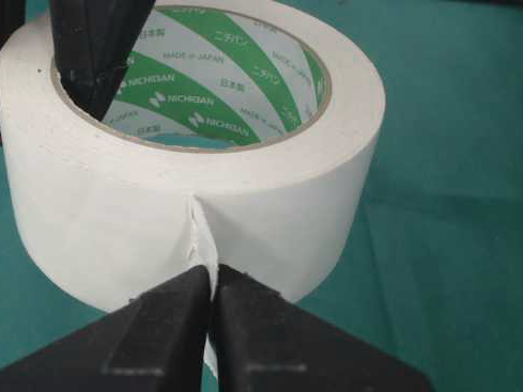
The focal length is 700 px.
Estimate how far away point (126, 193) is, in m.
0.134
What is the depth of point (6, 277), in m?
0.352
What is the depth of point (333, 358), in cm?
9.4
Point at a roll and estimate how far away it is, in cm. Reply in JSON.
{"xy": [120, 210], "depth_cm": 13.8}
